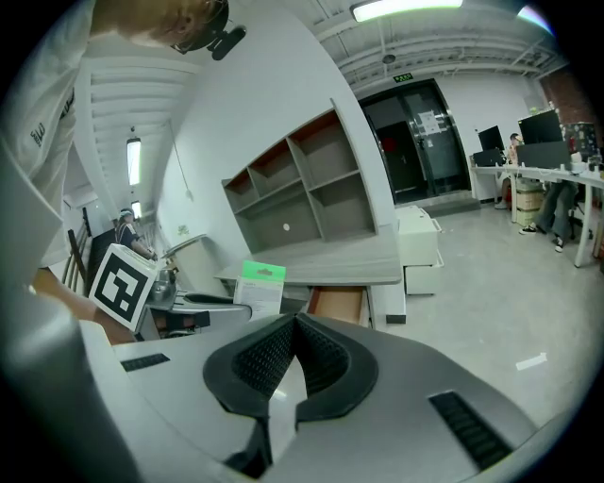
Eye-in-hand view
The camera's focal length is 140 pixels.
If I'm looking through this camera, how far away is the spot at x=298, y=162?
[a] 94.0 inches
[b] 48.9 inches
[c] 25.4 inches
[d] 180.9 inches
c

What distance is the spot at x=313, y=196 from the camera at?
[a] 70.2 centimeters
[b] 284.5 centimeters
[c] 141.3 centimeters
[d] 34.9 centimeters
a

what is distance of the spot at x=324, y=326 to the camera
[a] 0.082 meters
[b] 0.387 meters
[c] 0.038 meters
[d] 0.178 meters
a

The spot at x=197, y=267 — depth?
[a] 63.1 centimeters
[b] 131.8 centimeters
b

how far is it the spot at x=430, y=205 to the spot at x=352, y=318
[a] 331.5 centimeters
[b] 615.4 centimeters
a

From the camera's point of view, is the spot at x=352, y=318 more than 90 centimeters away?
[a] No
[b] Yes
a

